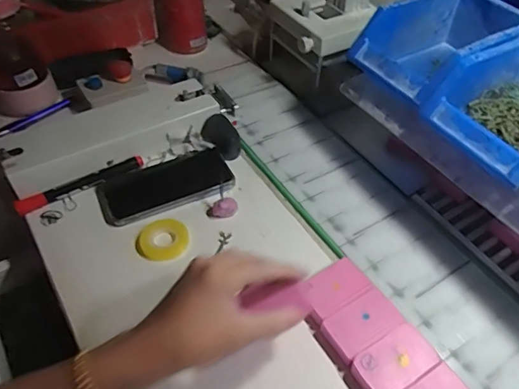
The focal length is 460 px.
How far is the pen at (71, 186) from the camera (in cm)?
53.3
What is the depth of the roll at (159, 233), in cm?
49.9
